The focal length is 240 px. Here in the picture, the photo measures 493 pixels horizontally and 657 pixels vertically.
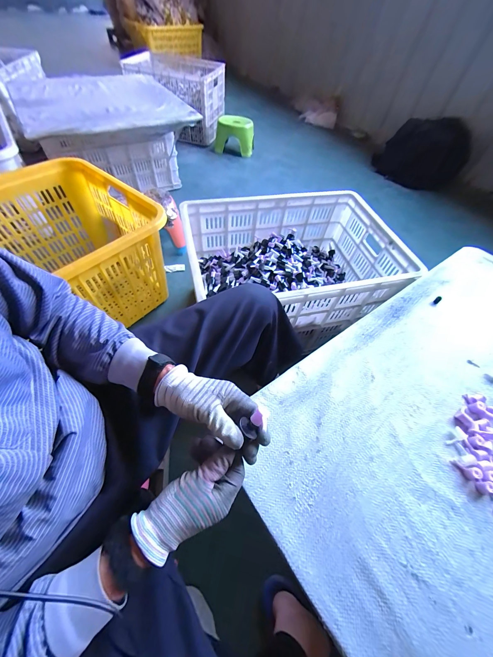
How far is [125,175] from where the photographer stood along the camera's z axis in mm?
1402

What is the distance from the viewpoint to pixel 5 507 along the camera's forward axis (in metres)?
0.200

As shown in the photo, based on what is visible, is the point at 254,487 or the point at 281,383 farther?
the point at 281,383

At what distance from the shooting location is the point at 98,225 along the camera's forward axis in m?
1.161

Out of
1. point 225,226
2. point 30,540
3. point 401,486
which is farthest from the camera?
point 225,226

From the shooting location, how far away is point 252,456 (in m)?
0.315

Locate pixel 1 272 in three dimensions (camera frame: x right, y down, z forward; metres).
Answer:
(-0.263, -0.060, 0.262)

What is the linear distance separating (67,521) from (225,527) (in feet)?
1.959

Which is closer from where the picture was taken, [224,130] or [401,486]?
[401,486]

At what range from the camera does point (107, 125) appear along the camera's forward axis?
1.107 m

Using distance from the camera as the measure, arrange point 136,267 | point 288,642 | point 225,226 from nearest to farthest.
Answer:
point 288,642 < point 136,267 < point 225,226

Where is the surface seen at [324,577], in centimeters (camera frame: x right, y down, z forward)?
(10.4, 33.1, 32.4)

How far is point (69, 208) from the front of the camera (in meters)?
1.031

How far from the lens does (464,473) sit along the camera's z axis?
403 mm

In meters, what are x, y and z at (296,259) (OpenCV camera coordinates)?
(0.189, -0.261, 0.916)

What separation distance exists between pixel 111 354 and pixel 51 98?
171.2 centimetres

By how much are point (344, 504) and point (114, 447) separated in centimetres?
34.8

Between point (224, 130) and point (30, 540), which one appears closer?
point (30, 540)

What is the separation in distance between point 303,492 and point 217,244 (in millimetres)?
876

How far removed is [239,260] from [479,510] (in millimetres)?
865

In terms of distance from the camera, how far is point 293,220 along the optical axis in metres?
0.978

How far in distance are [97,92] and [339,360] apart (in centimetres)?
185.1

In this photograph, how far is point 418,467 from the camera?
0.406 meters
